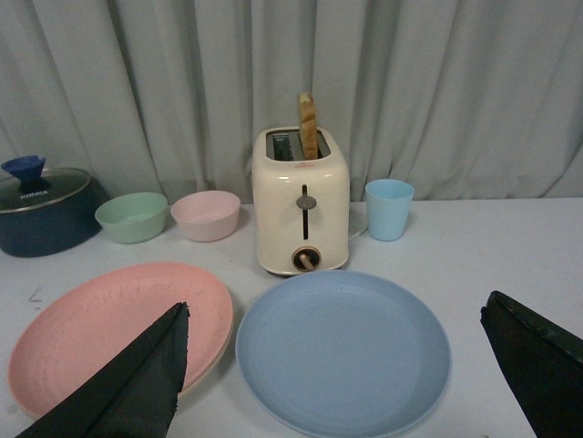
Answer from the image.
If this photo were placed immediately to the left of another photo, would the pink plate at [89, 324] be closer to the join than to this photo's outer edge?
Answer:
no
Counting pixel columns from the left edge, does the pink plate at [89, 324] come before the middle column?
Answer:
yes
